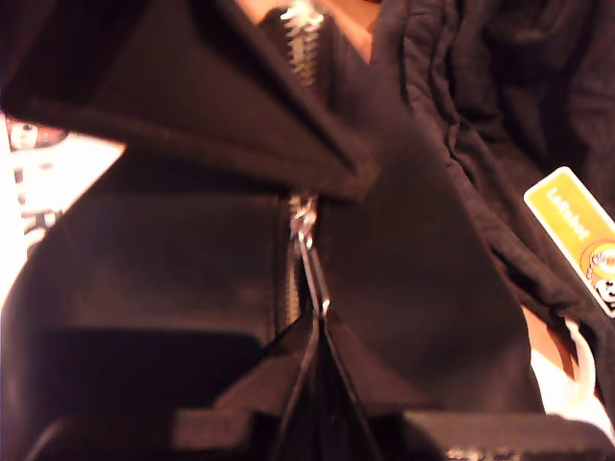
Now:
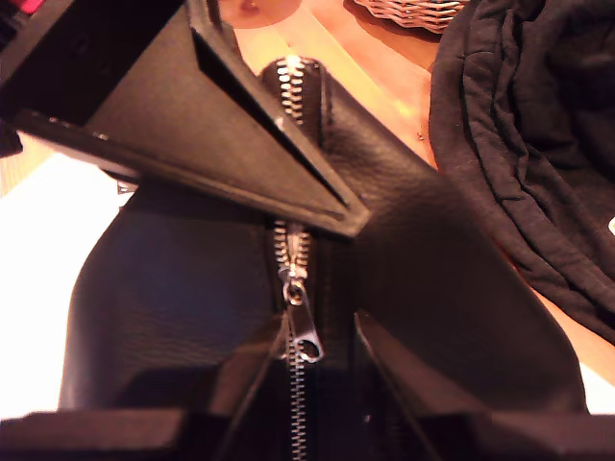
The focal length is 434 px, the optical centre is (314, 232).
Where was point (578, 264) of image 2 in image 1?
[498, 230]
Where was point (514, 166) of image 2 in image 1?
[445, 134]
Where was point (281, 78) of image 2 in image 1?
moved
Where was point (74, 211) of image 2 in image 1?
out of view
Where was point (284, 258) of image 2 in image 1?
moved
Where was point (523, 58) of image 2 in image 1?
[463, 26]
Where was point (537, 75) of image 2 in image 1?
[474, 45]
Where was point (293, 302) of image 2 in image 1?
moved
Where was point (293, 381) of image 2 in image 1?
moved
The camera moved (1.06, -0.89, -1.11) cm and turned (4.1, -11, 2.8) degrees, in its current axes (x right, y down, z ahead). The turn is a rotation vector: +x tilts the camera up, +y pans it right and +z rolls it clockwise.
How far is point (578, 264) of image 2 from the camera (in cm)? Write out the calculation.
Match in image 1: (498, 230)
Lens distortion: small
With the camera's turn undone = (498, 230) rotated by (-4.1, 11, -2.8) degrees = (607, 250)
Parallax in x = 607 - 578 = 29 px
Pixels from centre = 607 - 314 = 293 px
Depth = (focal length · move right - pixels from centre · move ahead) / parallax = (434 · 1.06 - 293 · (-1.11)) / 29 = (460.04 - (-325.23)) / 29 = 785.27 / 29 = 27.1 cm
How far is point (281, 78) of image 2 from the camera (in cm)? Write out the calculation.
Match in image 1: it moved, so can't triangulate
Estimated depth ≈ 11.1 cm
